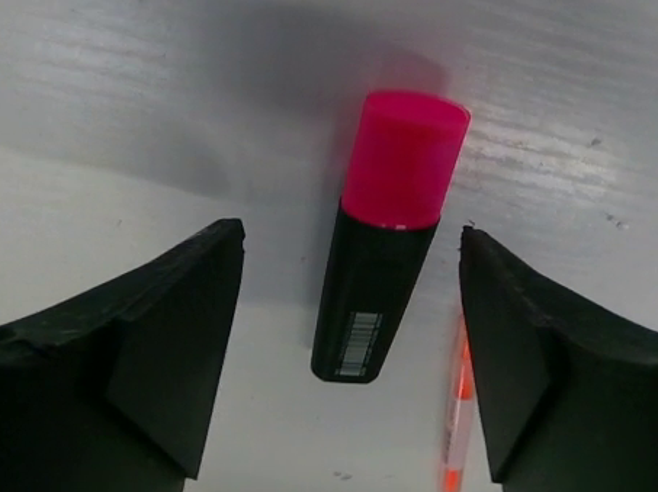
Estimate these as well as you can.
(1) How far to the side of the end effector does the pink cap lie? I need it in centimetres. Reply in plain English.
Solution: It's 1.5cm right.
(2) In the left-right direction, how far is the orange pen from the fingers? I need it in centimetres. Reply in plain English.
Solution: From here, 4.2cm right.
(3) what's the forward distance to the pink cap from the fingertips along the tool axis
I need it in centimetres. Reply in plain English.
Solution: 1.1cm along the approach axis.
